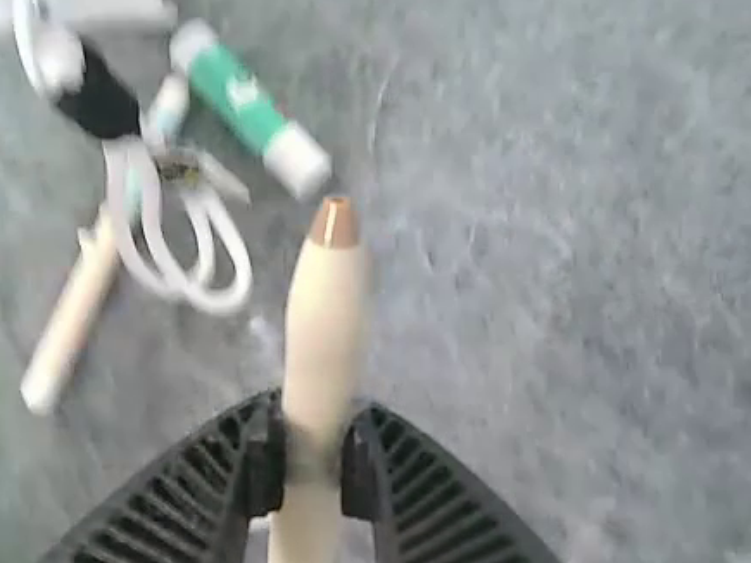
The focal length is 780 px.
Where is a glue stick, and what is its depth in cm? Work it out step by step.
Location: (299, 163)
Edge pixels: (229, 126), (265, 93)
Size in pixels = sqrt((265 - 229)^2 + (126 - 93)^2) = 49 px
Physical size ≈ 2.1 cm
Distance from the camera = focal length * physical size / size in pixels = 780 * 2.1 / 49 = 33.4 cm
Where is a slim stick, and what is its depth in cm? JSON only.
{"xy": [325, 311], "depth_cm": 11.8}
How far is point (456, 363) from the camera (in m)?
0.32
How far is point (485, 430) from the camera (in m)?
0.31
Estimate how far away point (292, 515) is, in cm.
13.5
